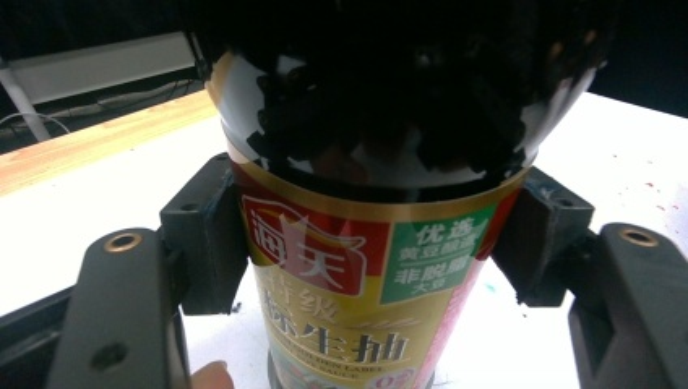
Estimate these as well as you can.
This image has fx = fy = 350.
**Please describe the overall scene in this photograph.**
A dark bottle with a gold, red and green label printed in Chinese is positioned between the black jaws of a gripper. Beneath it is a white tabletop with a wood-coloured edge, and the background is mostly dark. A fingertip is partly visible at the lower edge of the view.

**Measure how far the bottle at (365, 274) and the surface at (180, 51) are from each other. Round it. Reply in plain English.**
Somewhere around 1.78 m.

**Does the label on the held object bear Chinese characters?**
Yes, it does.

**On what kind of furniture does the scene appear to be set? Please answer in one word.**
Table

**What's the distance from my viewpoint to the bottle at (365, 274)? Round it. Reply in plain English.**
Close to 0.07 m.

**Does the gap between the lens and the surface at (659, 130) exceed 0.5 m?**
no

